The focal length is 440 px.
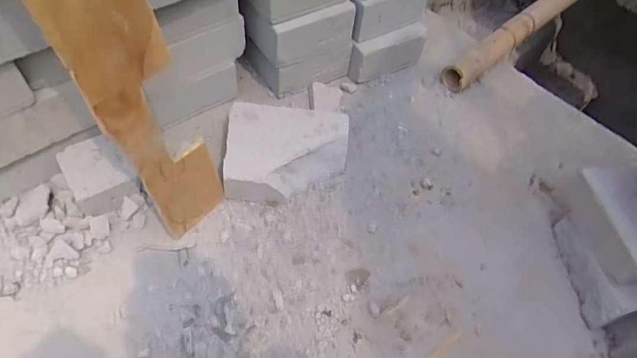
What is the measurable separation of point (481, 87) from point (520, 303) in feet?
1.919

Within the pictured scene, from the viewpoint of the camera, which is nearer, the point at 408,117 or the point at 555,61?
the point at 408,117

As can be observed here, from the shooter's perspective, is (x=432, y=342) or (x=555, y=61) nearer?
(x=432, y=342)

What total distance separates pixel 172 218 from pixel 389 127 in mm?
537

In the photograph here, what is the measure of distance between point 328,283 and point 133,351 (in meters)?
0.342

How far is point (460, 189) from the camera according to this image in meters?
0.958

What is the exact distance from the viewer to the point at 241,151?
876mm

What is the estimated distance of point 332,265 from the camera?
82.7 centimetres

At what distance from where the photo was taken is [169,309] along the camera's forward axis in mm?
756

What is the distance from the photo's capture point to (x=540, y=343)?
0.769m

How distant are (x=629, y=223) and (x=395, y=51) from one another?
62.3cm

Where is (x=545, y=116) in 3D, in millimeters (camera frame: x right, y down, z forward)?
(560, -154, 1086)

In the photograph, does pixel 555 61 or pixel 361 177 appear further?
pixel 555 61

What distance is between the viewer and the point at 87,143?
33.67 inches

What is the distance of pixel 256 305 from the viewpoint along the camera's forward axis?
2.536 feet

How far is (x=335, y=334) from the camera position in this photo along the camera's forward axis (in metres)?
0.755

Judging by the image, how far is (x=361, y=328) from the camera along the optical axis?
30.18 inches

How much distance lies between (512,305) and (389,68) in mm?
633

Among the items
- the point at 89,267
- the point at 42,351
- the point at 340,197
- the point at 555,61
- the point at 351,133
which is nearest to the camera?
the point at 42,351

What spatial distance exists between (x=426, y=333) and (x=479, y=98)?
63.9 cm

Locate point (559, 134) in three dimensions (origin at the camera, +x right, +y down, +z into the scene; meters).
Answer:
(0.583, -0.108, 1.066)

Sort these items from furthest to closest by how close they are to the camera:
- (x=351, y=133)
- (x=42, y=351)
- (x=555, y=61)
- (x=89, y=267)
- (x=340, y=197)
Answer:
(x=555, y=61) → (x=351, y=133) → (x=340, y=197) → (x=89, y=267) → (x=42, y=351)

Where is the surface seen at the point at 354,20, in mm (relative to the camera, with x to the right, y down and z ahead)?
(81, -360, 1005)
